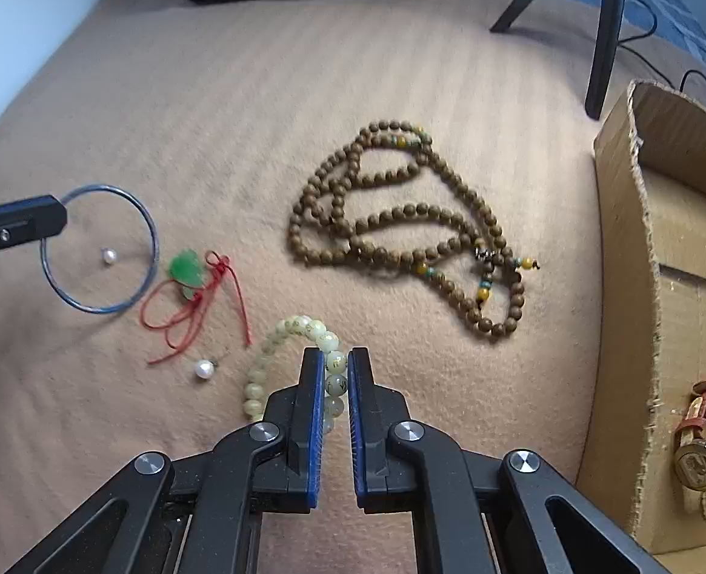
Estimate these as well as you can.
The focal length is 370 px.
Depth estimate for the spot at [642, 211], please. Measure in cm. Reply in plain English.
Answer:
Along the camera's viewing axis, the spot at [642, 211] is 11.5 centimetres out.
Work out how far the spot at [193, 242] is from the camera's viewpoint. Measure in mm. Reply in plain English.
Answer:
The spot at [193, 242] has a depth from the camera of 194 millimetres.
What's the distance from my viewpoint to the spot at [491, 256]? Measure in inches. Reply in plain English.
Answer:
From the lens, the spot at [491, 256] is about 6.8 inches away.
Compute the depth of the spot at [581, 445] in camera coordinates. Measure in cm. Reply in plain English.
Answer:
The depth of the spot at [581, 445] is 14.1 centimetres.
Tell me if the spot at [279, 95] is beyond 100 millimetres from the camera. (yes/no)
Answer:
Yes
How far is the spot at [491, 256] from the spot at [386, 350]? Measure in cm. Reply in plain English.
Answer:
A string stretched from the spot at [491, 256] to the spot at [386, 350] would measure 6.8 centimetres.
